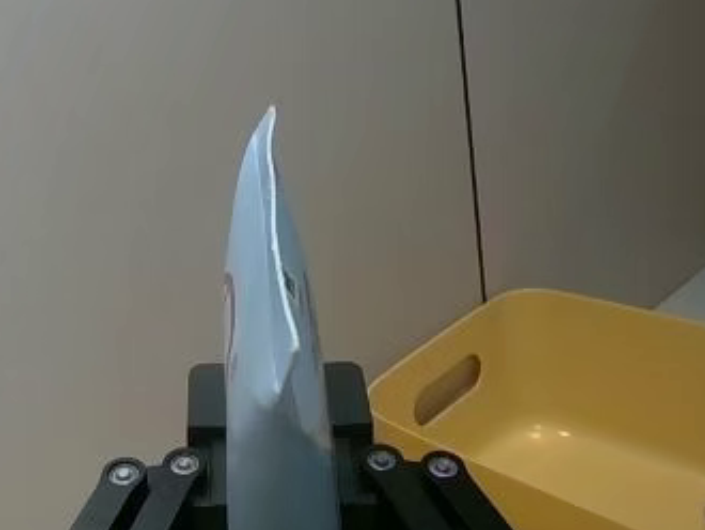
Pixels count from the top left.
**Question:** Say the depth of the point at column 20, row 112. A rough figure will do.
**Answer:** 36 cm

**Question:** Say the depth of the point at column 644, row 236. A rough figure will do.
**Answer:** 82 cm

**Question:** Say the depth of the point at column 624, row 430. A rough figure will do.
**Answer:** 66 cm

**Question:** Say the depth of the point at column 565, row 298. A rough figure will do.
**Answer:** 65 cm

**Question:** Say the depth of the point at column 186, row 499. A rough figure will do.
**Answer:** 14 cm

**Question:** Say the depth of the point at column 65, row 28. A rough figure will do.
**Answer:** 37 cm

